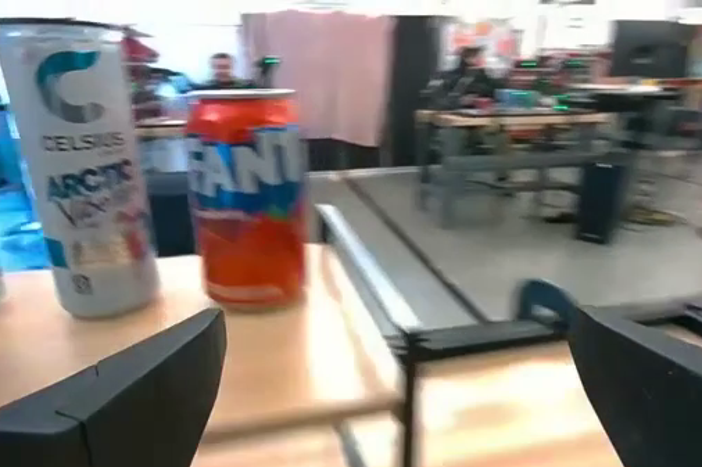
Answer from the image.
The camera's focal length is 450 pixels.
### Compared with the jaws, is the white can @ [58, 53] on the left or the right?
left

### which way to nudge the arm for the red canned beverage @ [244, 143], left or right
left

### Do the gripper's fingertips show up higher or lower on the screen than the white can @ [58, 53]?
Lower

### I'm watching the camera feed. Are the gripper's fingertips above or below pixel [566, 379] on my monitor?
Above

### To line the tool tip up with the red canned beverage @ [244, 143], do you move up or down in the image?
up

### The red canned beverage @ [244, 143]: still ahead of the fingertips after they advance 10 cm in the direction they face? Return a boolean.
True

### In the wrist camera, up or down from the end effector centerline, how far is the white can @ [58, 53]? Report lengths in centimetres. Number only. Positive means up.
+7.2

